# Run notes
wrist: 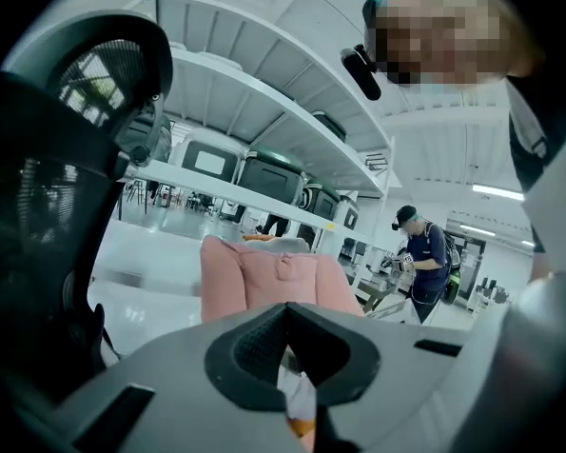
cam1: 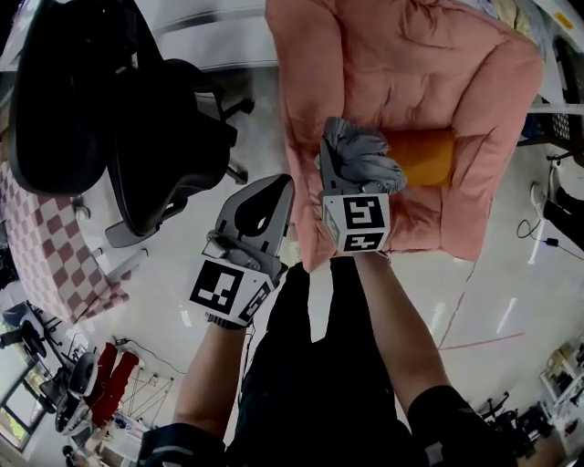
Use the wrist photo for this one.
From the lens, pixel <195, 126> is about 75.5 cm away.
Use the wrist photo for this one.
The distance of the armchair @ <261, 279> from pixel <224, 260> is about 13.2 cm.
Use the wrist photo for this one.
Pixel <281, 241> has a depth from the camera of 129.4 cm.
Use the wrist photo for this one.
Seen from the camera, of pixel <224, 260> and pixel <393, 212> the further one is pixel <393, 212>.
